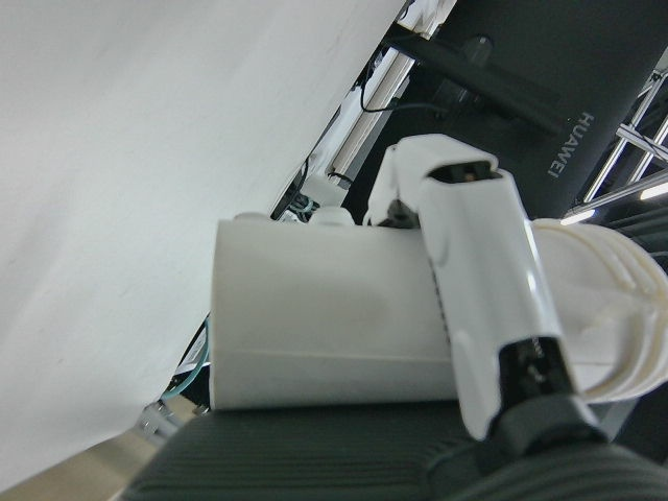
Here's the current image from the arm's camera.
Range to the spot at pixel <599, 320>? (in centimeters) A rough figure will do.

11 centimeters

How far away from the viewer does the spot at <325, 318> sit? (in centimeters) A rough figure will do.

11 centimeters

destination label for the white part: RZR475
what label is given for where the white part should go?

label RZR475

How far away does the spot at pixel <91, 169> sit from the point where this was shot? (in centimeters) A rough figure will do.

25 centimeters

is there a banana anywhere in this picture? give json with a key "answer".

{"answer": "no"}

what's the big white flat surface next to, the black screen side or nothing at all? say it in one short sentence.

the white surface is next to the black screen, with some cables in between.

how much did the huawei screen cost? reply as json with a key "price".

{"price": "can't tell from the photo"}

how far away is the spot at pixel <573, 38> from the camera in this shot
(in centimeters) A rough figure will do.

74 centimeters

